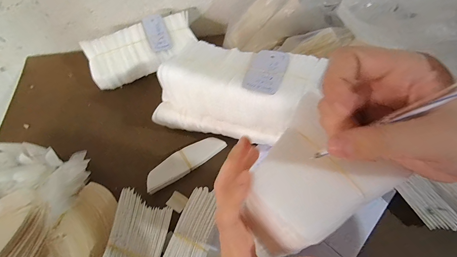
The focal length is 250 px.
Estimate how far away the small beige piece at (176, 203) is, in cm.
48.6
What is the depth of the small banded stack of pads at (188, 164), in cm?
52.0
